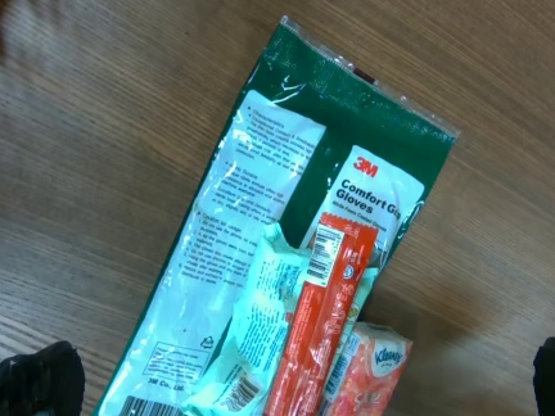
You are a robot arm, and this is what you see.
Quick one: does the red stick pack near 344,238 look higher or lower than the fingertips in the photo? higher
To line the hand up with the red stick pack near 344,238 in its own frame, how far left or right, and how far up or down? 15 millimeters to the right / 39 millimeters down
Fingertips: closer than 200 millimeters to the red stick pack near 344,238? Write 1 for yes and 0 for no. 1
